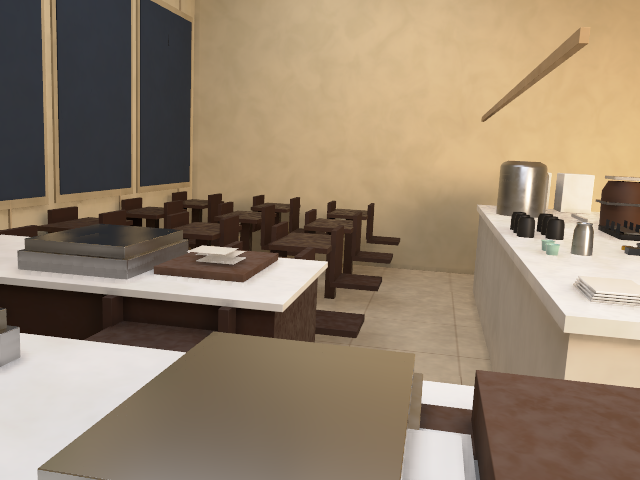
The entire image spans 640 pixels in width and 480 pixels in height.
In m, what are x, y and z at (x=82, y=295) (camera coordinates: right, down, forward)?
(-0.934, 0.218, 2.306)

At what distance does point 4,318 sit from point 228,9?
674.3cm

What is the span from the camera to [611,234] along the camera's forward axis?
405.7cm

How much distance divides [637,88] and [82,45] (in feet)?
19.267

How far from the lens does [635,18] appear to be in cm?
653.5

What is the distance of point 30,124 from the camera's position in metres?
4.619

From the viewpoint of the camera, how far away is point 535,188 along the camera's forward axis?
506.8 centimetres

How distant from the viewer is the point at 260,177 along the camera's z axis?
7.638 meters

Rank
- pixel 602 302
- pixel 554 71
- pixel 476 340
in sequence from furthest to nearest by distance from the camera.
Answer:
pixel 554 71 > pixel 476 340 > pixel 602 302

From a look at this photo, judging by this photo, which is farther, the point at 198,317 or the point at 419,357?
the point at 419,357

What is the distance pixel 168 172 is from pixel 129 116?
1095mm

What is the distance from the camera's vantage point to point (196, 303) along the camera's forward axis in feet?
7.125

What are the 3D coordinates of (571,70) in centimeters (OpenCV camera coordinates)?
(289.0, -194.7, 673.6)

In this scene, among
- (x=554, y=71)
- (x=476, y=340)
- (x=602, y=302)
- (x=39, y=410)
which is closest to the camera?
(x=39, y=410)

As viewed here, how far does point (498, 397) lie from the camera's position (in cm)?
102.3

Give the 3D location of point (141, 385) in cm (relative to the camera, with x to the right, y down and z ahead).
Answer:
(-41.0, 33.4, 134.5)

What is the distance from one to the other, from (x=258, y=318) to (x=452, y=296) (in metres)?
4.239

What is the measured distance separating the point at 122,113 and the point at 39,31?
1.366 m

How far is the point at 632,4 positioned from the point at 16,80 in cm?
629.8

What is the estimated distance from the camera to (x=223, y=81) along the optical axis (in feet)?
24.795

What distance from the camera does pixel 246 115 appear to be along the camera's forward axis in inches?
297.64

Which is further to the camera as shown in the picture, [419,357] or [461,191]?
[461,191]
